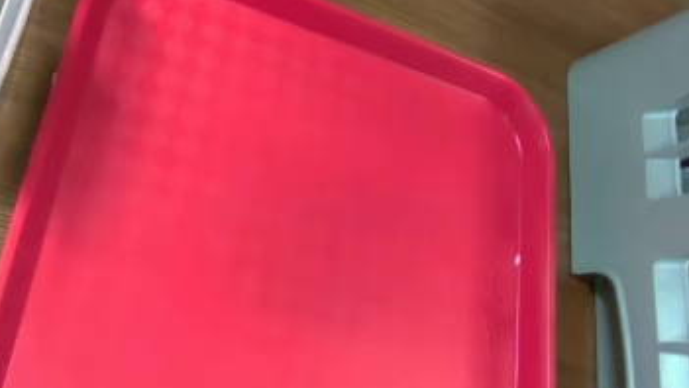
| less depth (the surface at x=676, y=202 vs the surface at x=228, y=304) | The surface at x=228, y=304. |
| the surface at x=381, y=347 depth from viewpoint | 13 inches. |
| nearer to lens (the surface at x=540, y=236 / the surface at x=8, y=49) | The surface at x=8, y=49. |
